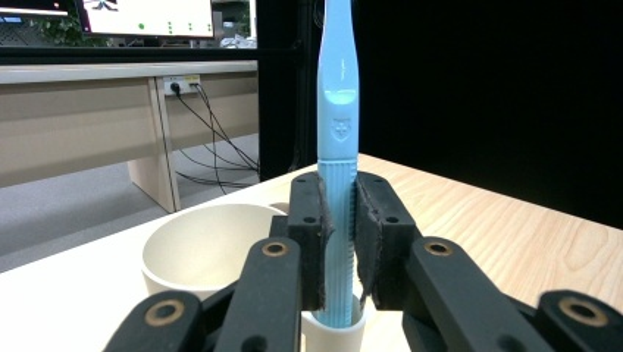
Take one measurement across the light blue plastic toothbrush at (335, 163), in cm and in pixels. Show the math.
Physical span ≈ 1.2 cm
Edges: (318, 163), (356, 164)
Span in pixels = √((356 − 318)² + (164 − 163)²) = 38 px
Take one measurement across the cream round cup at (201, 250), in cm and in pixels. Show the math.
Physical span ≈ 7.9 cm
Edges: (145, 284), (274, 207)
Span in pixels = √((274 − 145)² + (284 − 207)²) = 150 px
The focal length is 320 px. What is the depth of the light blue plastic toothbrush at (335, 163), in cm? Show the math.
Depth = focal length × physical span / span in pixels = 320 × 1.2 / 38 = 10.1 cm
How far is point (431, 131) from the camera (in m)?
1.028
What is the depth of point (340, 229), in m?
0.104
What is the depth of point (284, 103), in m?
1.407
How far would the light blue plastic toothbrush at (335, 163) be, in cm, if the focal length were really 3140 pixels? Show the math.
Depth = focal length × physical span / span in pixels = 3140 × 1.2 / 38 = 99.2 cm
